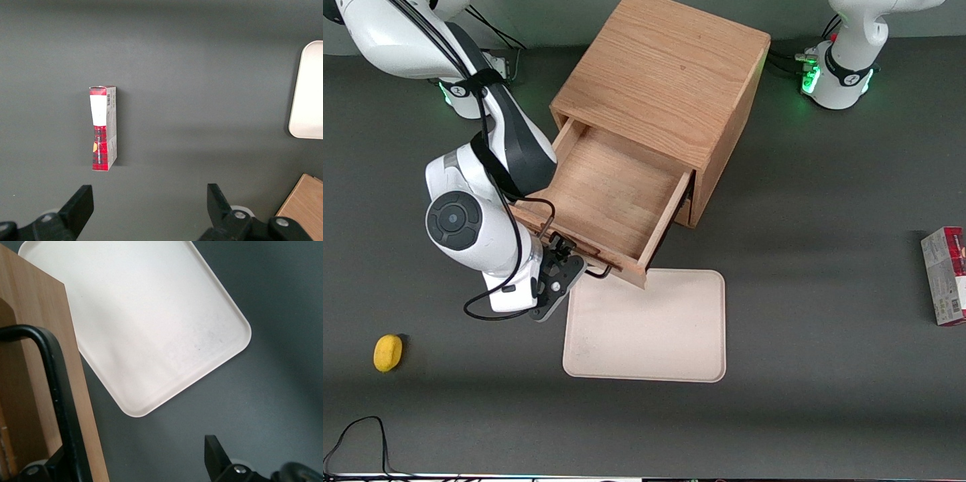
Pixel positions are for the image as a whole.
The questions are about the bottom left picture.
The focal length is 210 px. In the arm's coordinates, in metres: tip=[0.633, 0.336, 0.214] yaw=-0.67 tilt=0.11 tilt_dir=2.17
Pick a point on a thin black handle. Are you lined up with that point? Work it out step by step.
Thin black handle: pixel (60, 401)
Where the gripper would land: (162, 384)
Gap right in the image ≈ -0.037 m
Gap up in the image ≈ 0.040 m (measured parallel to the ground, though from here the point appears below the landing spot)
Image right, in the arm's axes = (cos(yaw), sin(yaw)) = (cos(-0.67), sin(-0.67)) = (0.784, -0.621)
Image up, in the arm's axes = (-sin(yaw), cos(yaw)) = (0.621, 0.784)
Move = gap right × image right + gap up × image up = -0.037 × (0.784, -0.621) + 0.040 × (0.621, 0.784) = (-0.004, 0.054) m
Goal = tip + move = (0.633, 0.336) + (-0.004, 0.054) = (0.629, 0.390) m
Distance to move = √((-0.004)² + 0.054²) = 0.054 m
Lined up (within 0.02 m)? 0.054 ≥ 0.02, so no
